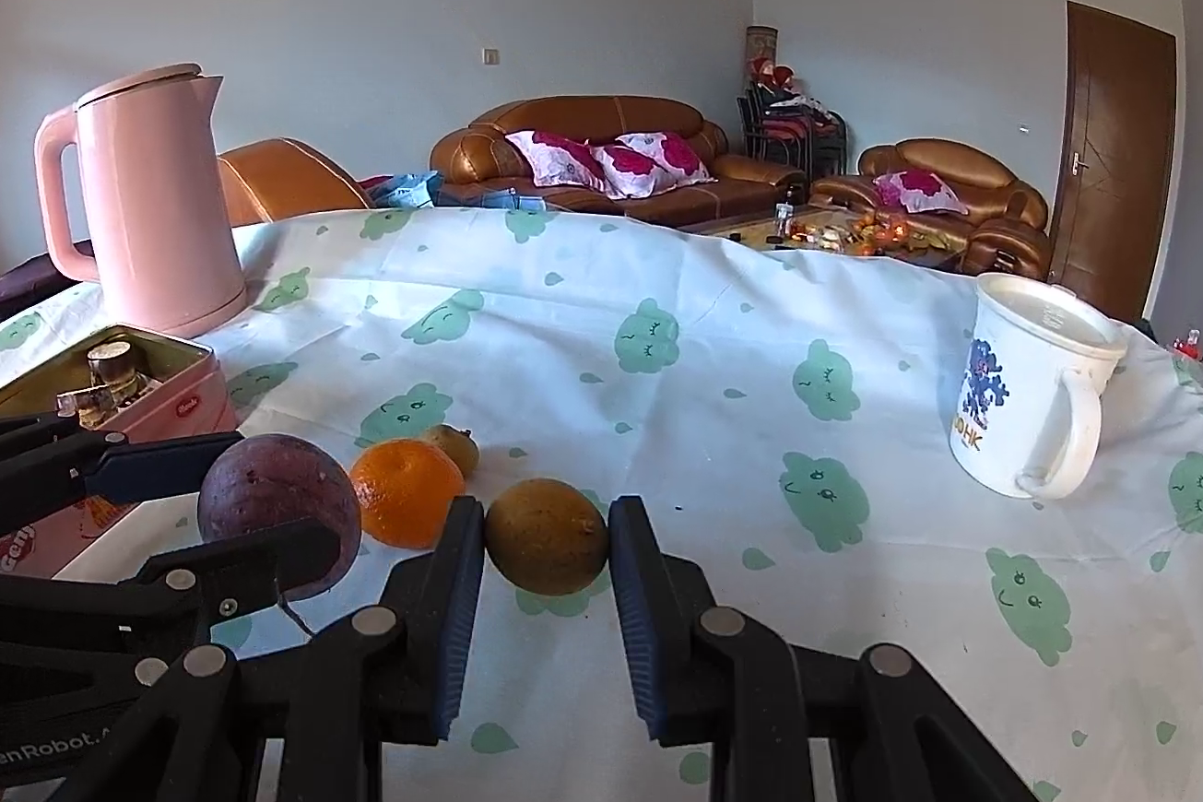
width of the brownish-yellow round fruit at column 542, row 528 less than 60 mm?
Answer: yes
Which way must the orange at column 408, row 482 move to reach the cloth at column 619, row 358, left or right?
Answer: right
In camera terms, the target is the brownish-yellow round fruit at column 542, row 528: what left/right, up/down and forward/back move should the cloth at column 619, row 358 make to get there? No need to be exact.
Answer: 49 mm to the left, 39 mm down, 243 mm back
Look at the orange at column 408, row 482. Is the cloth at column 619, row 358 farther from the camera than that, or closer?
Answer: farther
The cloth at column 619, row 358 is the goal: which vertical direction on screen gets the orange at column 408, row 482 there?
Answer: up
